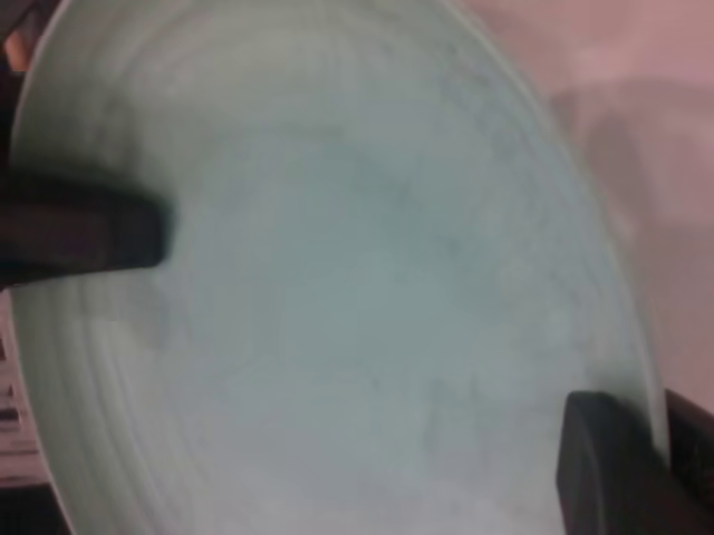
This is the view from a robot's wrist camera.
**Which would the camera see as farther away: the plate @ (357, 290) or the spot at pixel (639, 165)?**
That's the spot at pixel (639, 165).

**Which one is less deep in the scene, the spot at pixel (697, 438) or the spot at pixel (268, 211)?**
The spot at pixel (697, 438), I think.

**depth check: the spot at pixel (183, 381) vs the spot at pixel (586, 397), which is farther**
The farther one is the spot at pixel (183, 381).

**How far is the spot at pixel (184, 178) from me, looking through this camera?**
About 19.6 centimetres.

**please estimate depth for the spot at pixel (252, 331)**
Depth: 19.1 centimetres.

